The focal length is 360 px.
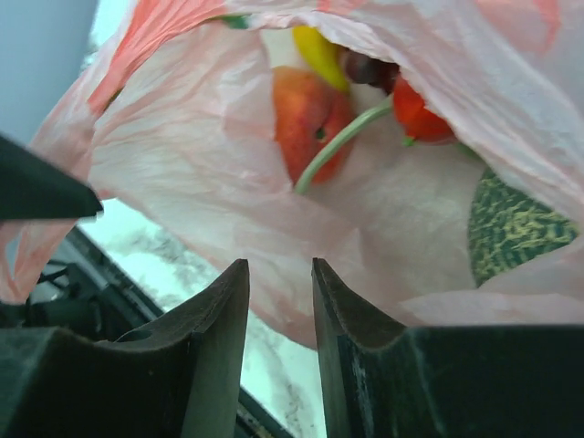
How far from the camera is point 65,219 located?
0.445 feet

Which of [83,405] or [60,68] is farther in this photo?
[60,68]

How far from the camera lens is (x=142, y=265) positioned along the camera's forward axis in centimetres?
38.1

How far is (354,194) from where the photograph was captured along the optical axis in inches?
9.37

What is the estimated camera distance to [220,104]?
0.614 feet

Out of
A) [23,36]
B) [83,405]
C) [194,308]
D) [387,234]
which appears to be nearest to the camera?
[83,405]

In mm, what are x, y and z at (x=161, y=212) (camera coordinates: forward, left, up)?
(191, 71, 5)

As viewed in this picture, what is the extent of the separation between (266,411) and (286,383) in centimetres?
3.1

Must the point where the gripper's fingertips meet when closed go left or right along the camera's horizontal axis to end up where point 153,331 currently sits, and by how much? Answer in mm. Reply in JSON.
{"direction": "left", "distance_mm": 24}

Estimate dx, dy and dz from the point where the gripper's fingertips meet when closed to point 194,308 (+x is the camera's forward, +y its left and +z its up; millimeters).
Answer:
(-56, 20, -3)

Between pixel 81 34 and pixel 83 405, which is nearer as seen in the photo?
pixel 83 405

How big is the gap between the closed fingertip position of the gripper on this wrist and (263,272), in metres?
0.025

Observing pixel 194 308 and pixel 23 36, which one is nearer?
pixel 194 308

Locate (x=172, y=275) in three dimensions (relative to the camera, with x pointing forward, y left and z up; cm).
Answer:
(35.1, 12.0, -5.3)

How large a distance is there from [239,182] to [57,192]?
8.2cm

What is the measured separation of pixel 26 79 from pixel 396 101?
1.927ft

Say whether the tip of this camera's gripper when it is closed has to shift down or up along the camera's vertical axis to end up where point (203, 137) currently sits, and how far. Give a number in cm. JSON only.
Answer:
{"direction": "up", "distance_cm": 6.4}

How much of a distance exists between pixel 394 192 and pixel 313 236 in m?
0.076

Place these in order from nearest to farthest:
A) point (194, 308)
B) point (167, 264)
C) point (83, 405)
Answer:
point (83, 405) → point (194, 308) → point (167, 264)

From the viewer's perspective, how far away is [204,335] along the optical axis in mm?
74

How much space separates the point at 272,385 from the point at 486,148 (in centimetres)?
23.0

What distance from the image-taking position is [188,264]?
33.8cm

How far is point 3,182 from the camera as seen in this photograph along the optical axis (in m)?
0.126

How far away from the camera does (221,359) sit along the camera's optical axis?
81 millimetres

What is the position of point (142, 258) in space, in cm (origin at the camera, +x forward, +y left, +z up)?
(38.2, 16.2, -4.0)

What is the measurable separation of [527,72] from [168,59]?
0.149 metres

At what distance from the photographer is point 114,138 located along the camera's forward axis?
0.177 meters
